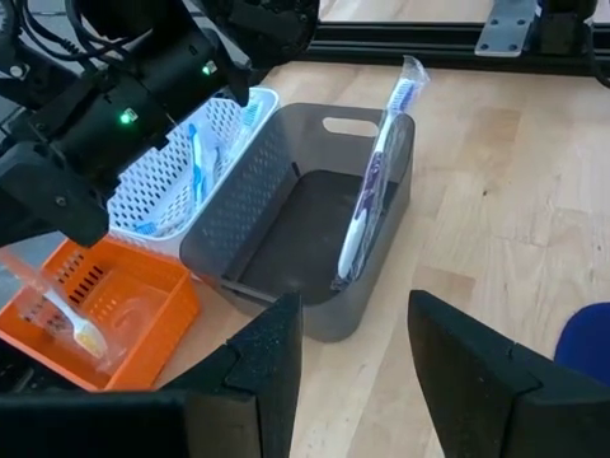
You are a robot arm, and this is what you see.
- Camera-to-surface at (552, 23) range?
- 42.4 cm
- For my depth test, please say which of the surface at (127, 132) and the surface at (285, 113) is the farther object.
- The surface at (285, 113)
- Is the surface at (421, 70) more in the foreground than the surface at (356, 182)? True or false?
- True
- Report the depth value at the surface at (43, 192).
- 19.4 cm
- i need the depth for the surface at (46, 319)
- 37.6 cm
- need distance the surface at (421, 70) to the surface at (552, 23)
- 21.2 cm
